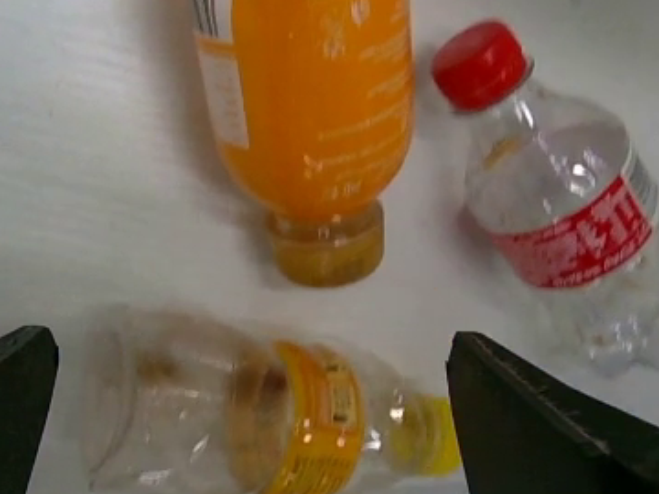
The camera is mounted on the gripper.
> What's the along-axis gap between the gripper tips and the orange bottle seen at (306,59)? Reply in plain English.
The approach-axis offset between the TCP and the orange bottle seen at (306,59) is 78 millimeters.
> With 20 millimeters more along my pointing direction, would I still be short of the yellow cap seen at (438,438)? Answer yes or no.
Yes.
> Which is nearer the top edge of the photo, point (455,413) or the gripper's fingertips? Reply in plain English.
The gripper's fingertips are nearer the top of the photo than point (455,413).
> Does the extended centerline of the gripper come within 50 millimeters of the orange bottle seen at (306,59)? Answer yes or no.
Yes.
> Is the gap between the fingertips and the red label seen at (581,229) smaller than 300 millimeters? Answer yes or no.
Yes.
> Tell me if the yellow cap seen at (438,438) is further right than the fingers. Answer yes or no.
Yes.
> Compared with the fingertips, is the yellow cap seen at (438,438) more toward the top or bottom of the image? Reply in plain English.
The yellow cap seen at (438,438) is closer to the bottom edge than the fingertips.
